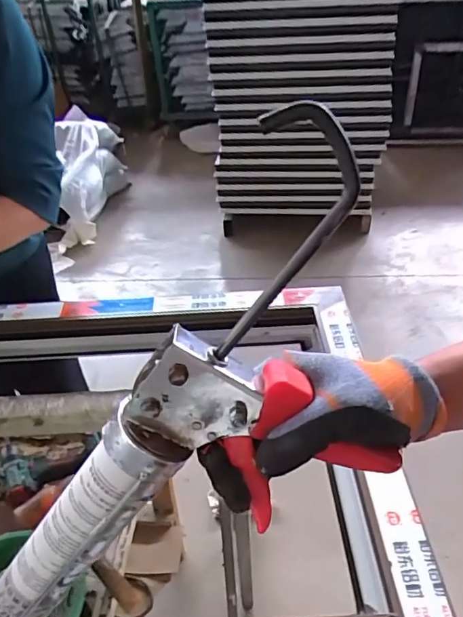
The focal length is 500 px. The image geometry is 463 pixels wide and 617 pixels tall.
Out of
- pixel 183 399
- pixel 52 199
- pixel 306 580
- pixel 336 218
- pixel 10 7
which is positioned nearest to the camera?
pixel 336 218

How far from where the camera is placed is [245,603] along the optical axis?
1.232 metres

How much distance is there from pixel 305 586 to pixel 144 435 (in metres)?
1.216

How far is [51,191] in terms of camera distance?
87.8 cm

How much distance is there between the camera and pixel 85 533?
321 mm

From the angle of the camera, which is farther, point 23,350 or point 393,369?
point 23,350

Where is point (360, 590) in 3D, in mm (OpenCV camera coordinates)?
(146, 317, 526)

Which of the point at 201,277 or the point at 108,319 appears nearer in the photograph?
the point at 108,319

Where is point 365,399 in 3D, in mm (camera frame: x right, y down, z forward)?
(77, 53, 282)

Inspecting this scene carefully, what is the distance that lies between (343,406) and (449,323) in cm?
218.9

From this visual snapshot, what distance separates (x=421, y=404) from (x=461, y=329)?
7.187 ft

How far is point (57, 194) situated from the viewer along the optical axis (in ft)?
2.901

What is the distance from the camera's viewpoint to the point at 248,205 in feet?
9.529

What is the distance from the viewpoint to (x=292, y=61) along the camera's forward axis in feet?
8.835

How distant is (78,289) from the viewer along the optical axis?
2593 millimetres

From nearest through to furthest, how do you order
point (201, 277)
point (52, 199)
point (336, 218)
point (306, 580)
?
point (336, 218) < point (52, 199) < point (306, 580) < point (201, 277)

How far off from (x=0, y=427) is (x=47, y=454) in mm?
254

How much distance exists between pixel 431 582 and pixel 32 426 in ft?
1.977

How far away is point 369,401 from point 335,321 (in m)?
0.552

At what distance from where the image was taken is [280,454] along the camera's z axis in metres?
0.280

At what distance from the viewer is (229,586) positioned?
3.066ft

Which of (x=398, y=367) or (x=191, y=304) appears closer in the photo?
(x=398, y=367)

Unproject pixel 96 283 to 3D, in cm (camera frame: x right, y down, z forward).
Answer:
(-68.8, -11.3, 263.0)
